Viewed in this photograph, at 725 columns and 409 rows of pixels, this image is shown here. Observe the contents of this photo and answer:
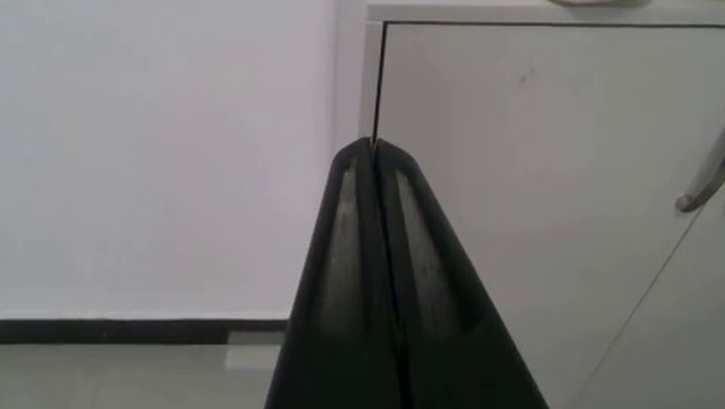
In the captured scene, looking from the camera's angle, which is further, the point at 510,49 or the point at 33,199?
the point at 33,199

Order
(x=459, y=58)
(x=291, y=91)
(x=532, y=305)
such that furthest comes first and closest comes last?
1. (x=291, y=91)
2. (x=532, y=305)
3. (x=459, y=58)

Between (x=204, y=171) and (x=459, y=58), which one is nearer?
(x=459, y=58)

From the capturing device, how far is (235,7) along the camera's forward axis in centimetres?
48.5

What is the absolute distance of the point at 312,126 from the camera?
569mm

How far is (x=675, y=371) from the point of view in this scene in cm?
50.6

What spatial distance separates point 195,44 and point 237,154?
0.126 metres

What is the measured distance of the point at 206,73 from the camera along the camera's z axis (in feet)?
1.714

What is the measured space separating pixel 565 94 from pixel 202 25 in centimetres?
33.2

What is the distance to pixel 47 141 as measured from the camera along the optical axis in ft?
1.816

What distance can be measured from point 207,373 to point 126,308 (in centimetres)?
14.1

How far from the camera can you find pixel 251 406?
0.751m

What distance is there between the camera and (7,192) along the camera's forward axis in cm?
58.9

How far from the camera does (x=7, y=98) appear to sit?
0.517 m

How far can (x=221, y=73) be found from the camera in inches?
20.62

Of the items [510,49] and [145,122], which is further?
[145,122]

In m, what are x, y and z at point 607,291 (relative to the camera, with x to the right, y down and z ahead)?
(0.177, 0.063, 0.427)

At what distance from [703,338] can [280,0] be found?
44.7 cm

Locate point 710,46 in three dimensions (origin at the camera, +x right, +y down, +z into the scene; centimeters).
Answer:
(17.4, -8.0, 29.1)

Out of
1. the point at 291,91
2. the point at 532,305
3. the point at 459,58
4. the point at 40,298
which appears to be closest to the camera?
the point at 459,58

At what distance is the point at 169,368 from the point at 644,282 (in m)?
0.606

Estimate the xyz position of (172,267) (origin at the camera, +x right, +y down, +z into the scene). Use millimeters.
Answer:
(-237, 77, 691)

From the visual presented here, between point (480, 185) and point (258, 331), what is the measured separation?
54.4 cm
